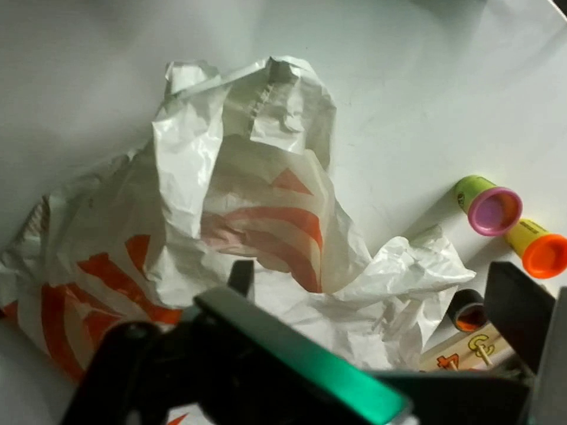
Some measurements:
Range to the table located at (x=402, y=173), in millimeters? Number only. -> 467
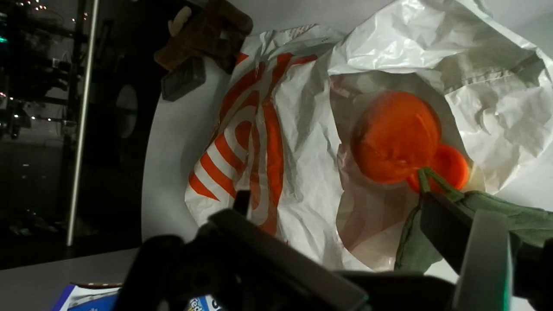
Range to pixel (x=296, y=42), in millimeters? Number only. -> 389
